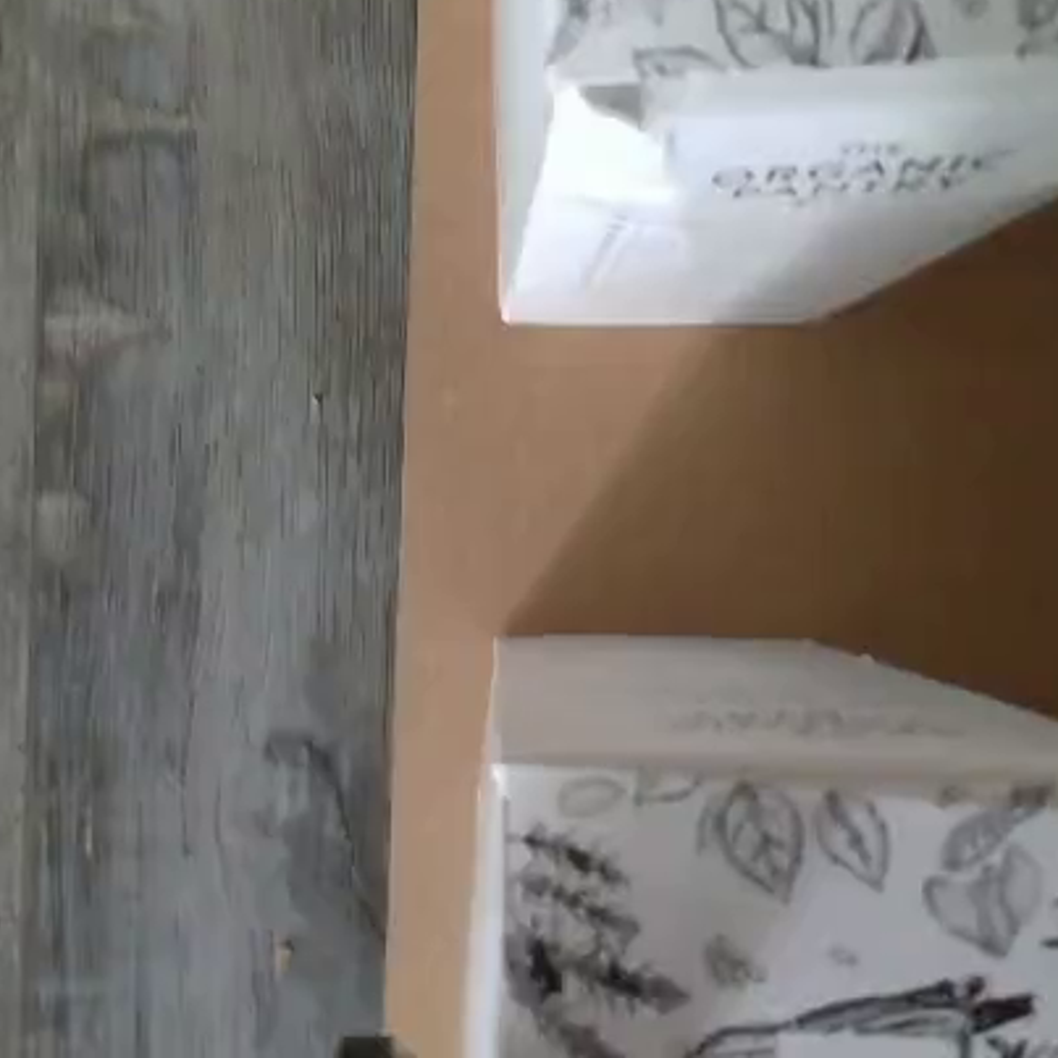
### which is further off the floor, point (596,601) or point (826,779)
It's point (826,779).

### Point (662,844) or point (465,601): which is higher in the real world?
Point (662,844) is higher.

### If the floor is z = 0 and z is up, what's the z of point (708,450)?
It's 0.074 m up.

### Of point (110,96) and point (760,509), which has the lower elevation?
Point (110,96) is lower.

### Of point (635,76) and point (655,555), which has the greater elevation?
Point (635,76) is higher.

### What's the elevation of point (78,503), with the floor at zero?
It's 0.000 m up.

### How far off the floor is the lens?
The camera is at 0.396 m.

